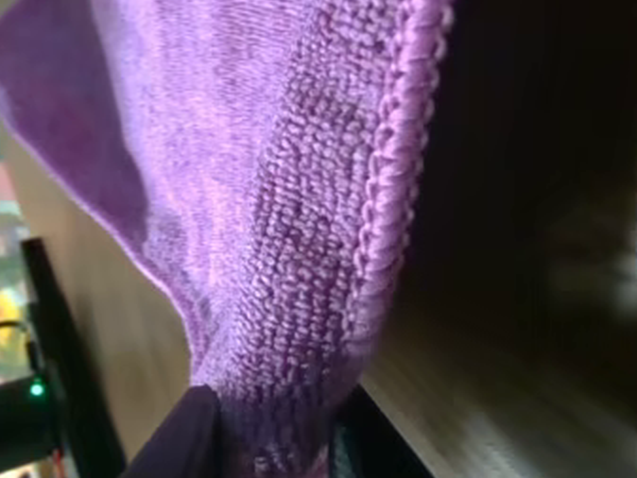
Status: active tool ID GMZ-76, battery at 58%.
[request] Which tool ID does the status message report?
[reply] GMZ-76
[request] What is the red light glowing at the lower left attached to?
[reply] The light is green, on a dark object.
[request] How far is the surface at (465,199) from me, looking through this camera? Tell me briefly.
[reply] The surface at (465,199) sits 0.09 meters from the camera.
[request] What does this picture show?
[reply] A close-up of a fuzzy textile with a stitched edge at the dark gripper tips, above a blurry brownish surface with dark equipment at the left.
[request] What is the depth value of the small green light at (34,392)? Answer in a sentence.
[reply] The small green light at (34,392) is at a depth of 0.44 meters.
[request] Tell me which of the surface at (4,348) and the surface at (176,418) is more distant from the lens. Answer in a sentence.
[reply] Between the surface at (4,348) and the surface at (176,418), the object deeper in the scene is the surface at (4,348).
